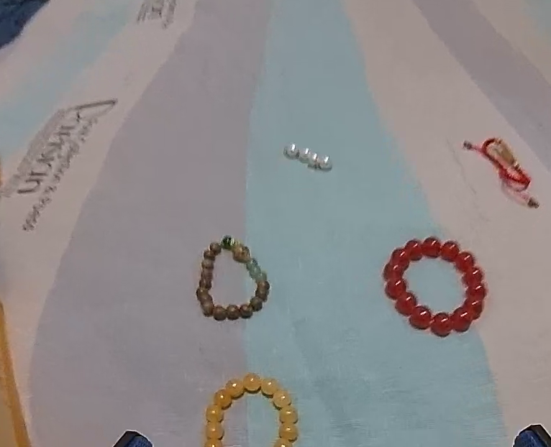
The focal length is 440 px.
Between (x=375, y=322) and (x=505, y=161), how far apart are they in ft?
0.796

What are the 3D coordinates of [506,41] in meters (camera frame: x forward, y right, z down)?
(0.683, 0.397, -0.355)

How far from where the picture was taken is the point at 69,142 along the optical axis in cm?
47.6

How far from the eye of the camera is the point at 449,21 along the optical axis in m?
0.738

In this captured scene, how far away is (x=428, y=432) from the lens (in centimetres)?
20.8

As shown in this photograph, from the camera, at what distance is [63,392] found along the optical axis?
0.239m

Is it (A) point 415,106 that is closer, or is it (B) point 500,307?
(B) point 500,307

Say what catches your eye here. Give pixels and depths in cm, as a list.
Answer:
- bed (379, 81): 53.6 cm

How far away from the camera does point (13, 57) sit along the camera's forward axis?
806 millimetres

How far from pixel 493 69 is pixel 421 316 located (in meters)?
0.504

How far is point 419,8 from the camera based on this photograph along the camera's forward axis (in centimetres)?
78.0

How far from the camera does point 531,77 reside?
1.876 ft

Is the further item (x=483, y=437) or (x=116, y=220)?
(x=116, y=220)

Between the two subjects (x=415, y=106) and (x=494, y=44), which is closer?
(x=415, y=106)

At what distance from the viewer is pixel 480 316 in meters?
0.259

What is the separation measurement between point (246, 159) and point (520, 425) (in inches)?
12.32

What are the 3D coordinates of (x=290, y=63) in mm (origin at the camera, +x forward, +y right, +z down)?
(588, 16, -224)

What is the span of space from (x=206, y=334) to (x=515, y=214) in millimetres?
264
